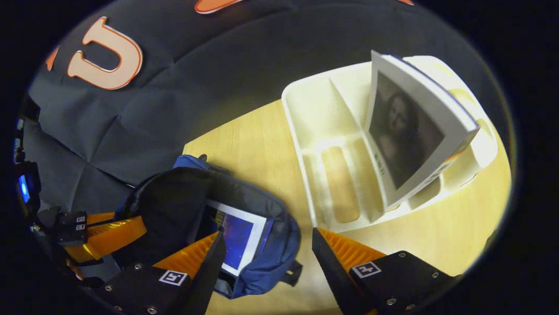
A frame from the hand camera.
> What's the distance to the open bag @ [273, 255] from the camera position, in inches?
10.4 inches.
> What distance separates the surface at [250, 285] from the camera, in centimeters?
24.5 centimeters.
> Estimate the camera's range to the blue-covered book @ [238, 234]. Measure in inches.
12.2 inches.
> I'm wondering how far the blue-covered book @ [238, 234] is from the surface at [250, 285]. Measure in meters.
0.137 meters.
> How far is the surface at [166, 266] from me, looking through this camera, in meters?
0.066 meters.
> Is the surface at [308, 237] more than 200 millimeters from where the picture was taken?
Yep.
